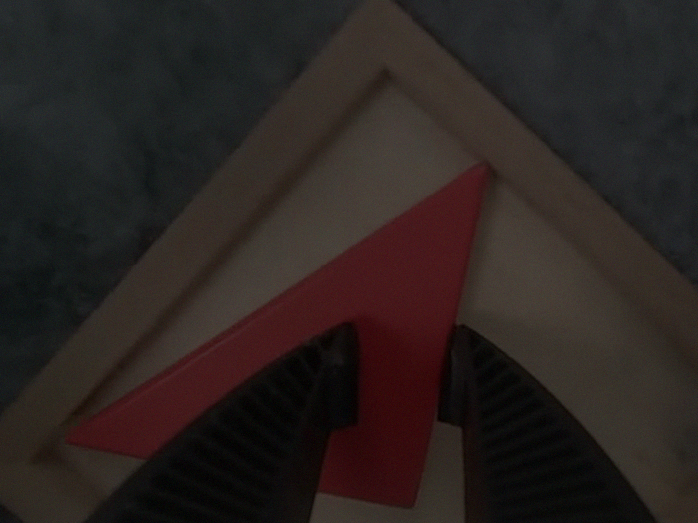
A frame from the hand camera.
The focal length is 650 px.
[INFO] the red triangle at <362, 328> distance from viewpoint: 12.6cm.
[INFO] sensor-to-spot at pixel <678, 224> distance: 13.2cm.
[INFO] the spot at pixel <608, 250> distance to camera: 12.3cm.
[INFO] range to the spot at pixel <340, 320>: 12.6cm.
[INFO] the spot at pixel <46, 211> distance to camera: 13.7cm.
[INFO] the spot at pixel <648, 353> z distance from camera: 12.9cm.
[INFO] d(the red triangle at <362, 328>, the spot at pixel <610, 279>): 4.9cm.
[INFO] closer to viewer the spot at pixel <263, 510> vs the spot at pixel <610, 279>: The spot at pixel <263, 510>.
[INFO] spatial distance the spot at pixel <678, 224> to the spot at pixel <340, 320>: 7.2cm.
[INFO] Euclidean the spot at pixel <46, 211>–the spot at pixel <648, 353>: 12.4cm.
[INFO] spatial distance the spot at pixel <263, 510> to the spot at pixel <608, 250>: 7.8cm.
